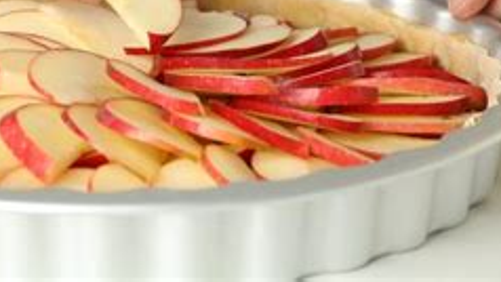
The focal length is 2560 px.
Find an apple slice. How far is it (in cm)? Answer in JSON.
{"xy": [426, 89], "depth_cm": 90.5}
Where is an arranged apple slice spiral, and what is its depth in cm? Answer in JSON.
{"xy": [118, 95], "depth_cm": 88.9}
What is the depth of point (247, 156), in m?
0.858
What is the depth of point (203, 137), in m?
0.859
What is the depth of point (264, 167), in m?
0.843
